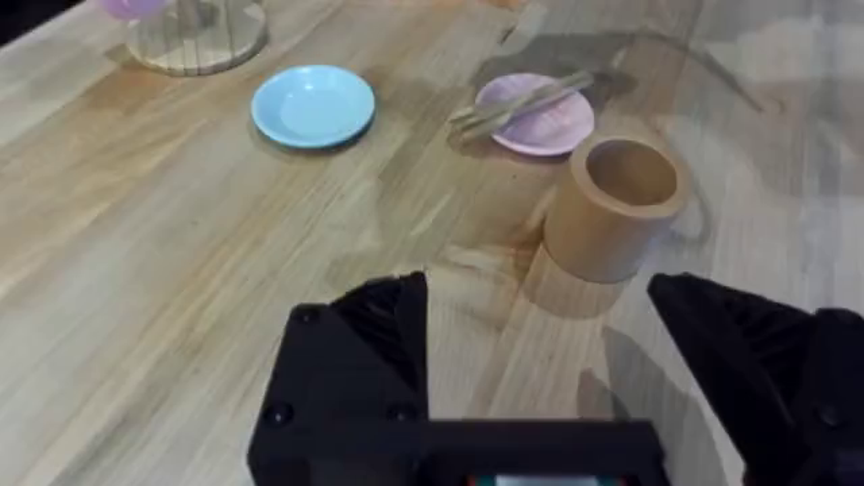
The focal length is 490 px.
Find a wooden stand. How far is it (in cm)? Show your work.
Position in the image: (196, 33)
Endpoints: (127, 38), (266, 38)
Span in the image = 266 − 127 = 139 px
Physical span ≈ 9.8 cm
Depth = focal length × physical span / span in the image = 490 × 9.8 / 139 = 34.5 cm
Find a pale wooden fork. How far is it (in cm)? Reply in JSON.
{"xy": [520, 100], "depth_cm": 32.4}
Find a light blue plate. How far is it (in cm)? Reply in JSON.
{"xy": [313, 104], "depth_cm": 33.3}
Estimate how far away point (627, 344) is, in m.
0.247
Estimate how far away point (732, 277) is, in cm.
27.5
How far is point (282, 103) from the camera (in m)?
0.330
